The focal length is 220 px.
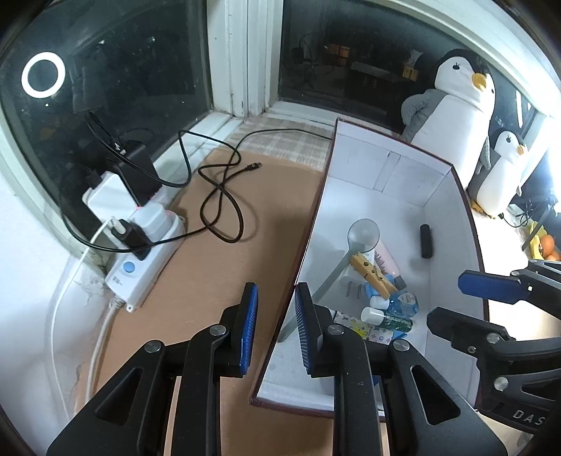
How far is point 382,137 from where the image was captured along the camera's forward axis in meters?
0.240

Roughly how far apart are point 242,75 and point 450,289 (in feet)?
1.609

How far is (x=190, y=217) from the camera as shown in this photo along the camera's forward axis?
0.272 meters

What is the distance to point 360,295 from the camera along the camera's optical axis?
8.46 inches

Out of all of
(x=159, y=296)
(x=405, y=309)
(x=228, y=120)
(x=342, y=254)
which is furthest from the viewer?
(x=228, y=120)

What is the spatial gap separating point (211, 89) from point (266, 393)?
504mm

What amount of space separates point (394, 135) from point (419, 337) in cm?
40.8

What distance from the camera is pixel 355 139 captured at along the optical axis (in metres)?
0.259

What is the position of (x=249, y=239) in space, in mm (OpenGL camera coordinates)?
(-32, -6, -259)

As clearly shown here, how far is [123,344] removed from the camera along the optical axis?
0.174m

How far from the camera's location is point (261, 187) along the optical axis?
30.7 cm

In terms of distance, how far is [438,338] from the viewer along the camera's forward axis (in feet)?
0.556

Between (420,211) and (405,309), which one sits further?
(420,211)

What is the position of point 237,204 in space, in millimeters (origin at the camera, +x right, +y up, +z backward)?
(-52, 40, -285)

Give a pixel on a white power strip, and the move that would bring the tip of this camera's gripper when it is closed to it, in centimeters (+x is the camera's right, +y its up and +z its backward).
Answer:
(140, 267), offset (-14.8, -0.2, -7.1)

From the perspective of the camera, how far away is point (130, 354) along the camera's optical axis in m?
0.170

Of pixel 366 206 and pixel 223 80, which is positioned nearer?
pixel 366 206

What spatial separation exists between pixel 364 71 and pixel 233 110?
0.960 feet
